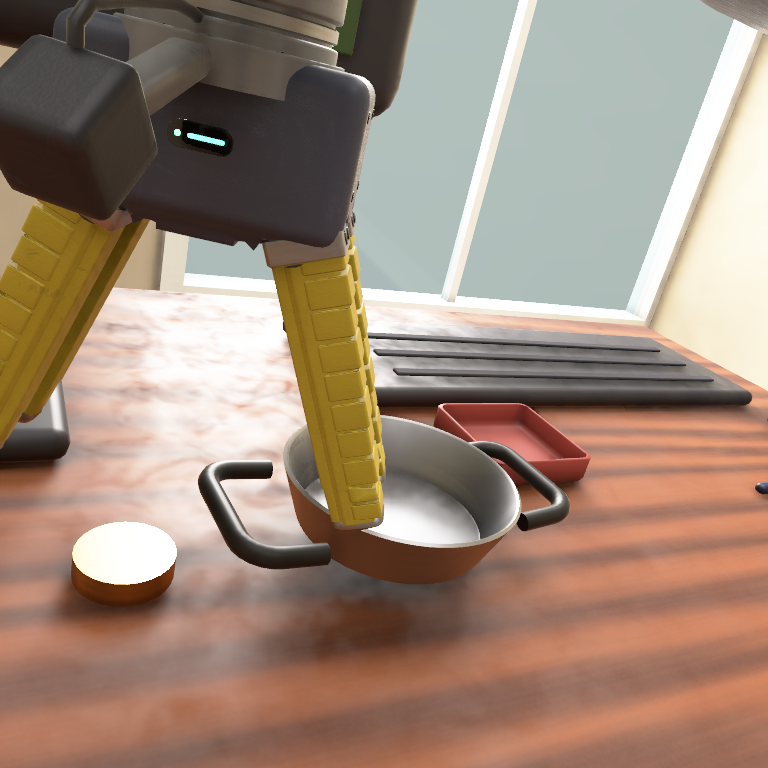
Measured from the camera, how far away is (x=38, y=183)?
5.56 inches

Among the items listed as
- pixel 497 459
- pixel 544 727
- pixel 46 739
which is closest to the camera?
pixel 46 739

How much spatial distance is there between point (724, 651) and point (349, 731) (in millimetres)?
212

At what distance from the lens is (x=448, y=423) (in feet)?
1.658

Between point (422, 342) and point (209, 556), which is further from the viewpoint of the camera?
point (422, 342)

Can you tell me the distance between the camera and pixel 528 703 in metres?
0.304

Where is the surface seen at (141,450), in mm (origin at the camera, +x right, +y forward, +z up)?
(-143, 417, -39)

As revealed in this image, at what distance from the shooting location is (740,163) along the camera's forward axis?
239.3 centimetres

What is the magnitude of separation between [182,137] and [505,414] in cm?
39.5

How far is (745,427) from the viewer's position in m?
0.694

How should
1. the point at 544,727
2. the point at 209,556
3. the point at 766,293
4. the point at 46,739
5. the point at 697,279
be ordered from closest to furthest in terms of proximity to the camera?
the point at 46,739 → the point at 544,727 → the point at 209,556 → the point at 766,293 → the point at 697,279

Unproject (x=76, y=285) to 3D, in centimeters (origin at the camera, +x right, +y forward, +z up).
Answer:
(-9.9, 22.7, 3.2)

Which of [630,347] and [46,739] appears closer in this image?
[46,739]

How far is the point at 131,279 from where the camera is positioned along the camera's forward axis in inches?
72.20

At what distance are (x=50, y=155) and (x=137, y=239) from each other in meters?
0.132

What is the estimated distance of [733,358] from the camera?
2.408 m

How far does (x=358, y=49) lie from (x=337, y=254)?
0.254m

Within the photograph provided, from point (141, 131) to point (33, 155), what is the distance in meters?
0.022

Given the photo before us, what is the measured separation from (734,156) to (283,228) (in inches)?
103.22

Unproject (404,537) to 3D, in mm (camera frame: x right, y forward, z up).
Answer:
(10, 359, -78)

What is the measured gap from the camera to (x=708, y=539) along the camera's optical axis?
471 mm

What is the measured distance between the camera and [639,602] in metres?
0.389

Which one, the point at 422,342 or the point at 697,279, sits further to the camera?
the point at 697,279
